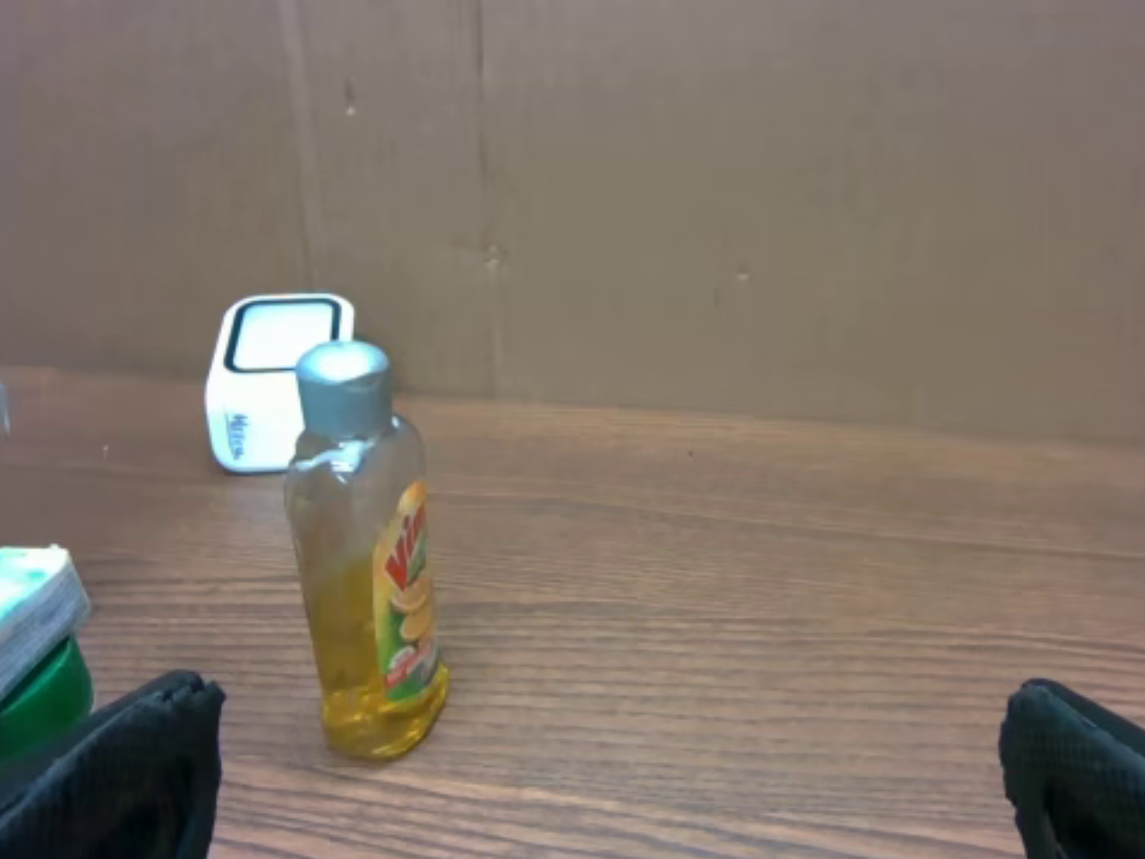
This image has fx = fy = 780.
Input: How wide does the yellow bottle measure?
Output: ~0.048 m
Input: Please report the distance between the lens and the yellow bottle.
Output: ~0.283 m
